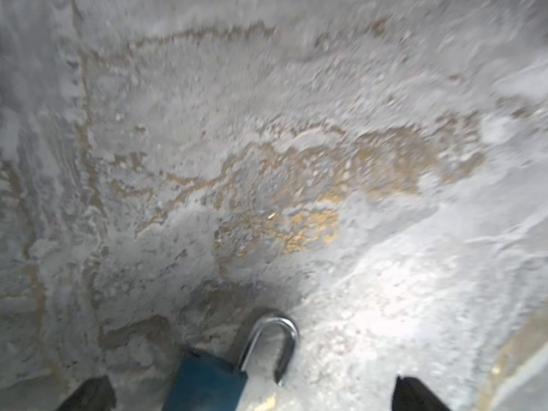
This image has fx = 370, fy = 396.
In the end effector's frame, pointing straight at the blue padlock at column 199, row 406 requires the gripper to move down.
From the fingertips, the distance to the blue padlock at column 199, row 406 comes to 0.040 m.
